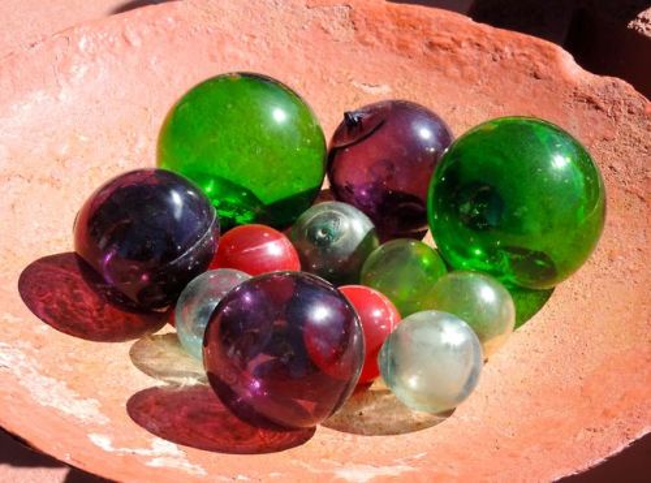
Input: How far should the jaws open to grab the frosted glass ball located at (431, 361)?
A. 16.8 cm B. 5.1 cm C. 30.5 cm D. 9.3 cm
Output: B
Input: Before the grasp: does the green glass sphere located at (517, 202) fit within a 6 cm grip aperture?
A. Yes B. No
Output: B
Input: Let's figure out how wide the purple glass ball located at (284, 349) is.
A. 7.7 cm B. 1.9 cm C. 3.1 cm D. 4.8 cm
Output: A
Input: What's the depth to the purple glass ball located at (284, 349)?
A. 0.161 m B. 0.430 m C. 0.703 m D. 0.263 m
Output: C
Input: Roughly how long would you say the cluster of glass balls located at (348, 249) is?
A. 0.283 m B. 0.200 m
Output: A
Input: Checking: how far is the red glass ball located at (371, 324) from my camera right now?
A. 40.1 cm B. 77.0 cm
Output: B
